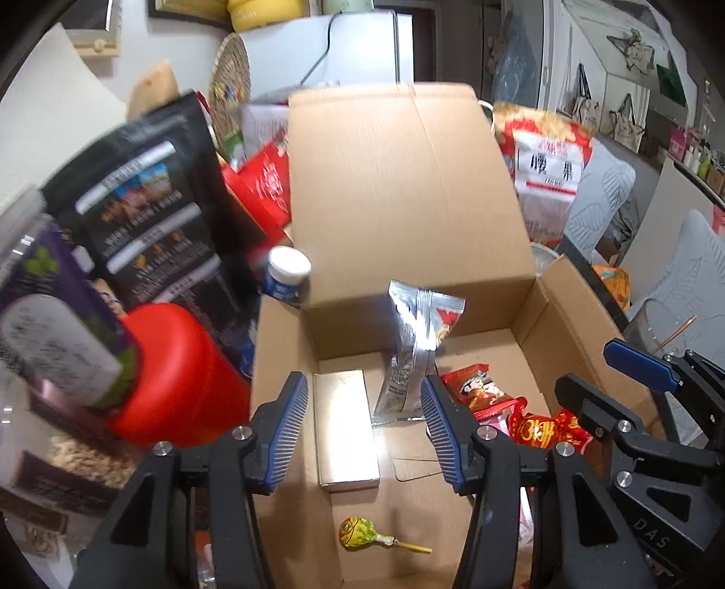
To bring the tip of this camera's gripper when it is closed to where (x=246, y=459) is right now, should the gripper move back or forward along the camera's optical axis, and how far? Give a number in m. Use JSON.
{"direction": "back", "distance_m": 0.062}

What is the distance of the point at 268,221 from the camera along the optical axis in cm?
22.2

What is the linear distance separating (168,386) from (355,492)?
0.175 meters

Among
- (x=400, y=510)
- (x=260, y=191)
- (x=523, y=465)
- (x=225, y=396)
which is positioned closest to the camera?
(x=523, y=465)

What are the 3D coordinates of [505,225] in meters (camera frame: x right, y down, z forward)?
(0.144, -0.080, 0.242)

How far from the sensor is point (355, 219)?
0.235 metres

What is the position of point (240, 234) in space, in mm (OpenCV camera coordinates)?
(-102, -61, 215)

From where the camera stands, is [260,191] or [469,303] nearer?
[469,303]

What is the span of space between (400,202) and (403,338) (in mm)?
121

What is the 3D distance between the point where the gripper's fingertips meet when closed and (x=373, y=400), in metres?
0.142

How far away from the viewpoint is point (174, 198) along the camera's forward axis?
0.521 feet

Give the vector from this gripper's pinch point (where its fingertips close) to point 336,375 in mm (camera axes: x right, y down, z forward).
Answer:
(-21, 25, 104)

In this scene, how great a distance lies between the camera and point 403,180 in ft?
0.789

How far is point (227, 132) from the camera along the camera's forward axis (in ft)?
1.180

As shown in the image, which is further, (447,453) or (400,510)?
(400,510)

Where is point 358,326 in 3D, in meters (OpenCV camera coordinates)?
(-0.002, 0.019, 0.256)

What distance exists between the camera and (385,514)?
0.188 metres

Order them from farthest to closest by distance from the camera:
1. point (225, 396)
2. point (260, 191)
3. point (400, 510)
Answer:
point (260, 191) > point (400, 510) > point (225, 396)

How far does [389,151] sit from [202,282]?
21.0cm

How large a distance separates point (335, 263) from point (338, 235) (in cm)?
2.5

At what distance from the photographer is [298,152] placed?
239 mm

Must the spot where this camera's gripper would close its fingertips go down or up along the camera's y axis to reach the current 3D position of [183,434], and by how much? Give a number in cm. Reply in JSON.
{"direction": "down", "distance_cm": 4.1}

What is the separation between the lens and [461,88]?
253mm

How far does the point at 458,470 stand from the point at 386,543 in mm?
171

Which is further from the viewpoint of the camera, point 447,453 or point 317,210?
point 317,210

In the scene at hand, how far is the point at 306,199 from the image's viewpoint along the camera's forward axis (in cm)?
23.5

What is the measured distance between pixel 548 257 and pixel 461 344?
191mm
